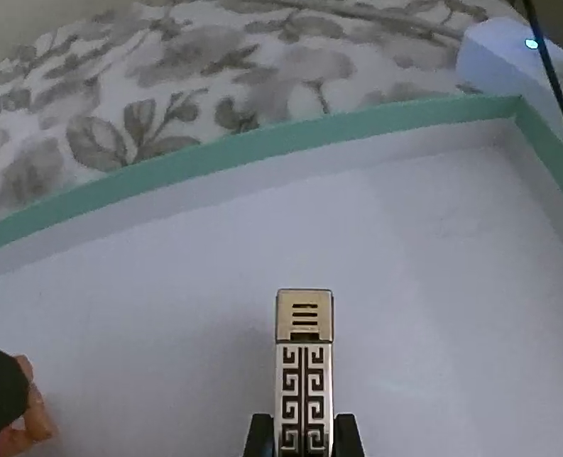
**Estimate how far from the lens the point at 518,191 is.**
0.170 metres.

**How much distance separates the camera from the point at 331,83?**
0.224 metres.

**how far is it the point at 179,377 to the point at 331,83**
0.165 metres.

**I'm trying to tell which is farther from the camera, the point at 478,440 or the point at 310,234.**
The point at 310,234.

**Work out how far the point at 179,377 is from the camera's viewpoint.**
0.140 metres.

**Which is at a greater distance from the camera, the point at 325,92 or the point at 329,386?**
The point at 325,92.

